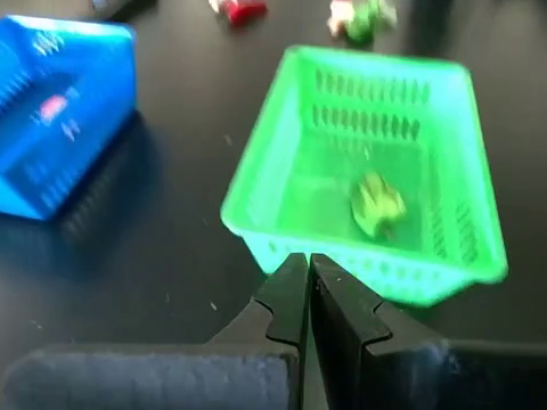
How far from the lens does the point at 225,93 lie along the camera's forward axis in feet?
1.01

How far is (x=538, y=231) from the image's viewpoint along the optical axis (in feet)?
0.70

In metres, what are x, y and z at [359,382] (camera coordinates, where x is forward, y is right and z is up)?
(0.061, 0.014, -0.030)

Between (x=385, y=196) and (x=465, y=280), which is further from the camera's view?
(x=385, y=196)

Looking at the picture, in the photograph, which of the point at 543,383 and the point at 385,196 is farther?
the point at 385,196

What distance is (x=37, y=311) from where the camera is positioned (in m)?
0.19

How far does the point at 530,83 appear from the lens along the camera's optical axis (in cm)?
31.6

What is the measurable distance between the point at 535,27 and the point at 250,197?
1.302 feet

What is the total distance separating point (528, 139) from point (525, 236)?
98 mm

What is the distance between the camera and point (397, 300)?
18.2 cm

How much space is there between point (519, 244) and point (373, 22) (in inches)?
10.32

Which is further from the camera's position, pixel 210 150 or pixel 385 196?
pixel 210 150

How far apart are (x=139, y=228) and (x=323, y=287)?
0.536 feet

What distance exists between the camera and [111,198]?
235 millimetres

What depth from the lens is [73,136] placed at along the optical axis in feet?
0.74

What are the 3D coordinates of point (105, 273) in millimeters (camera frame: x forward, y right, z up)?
(199, -91, -37)

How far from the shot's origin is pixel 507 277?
193 millimetres

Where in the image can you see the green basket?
(367,171)
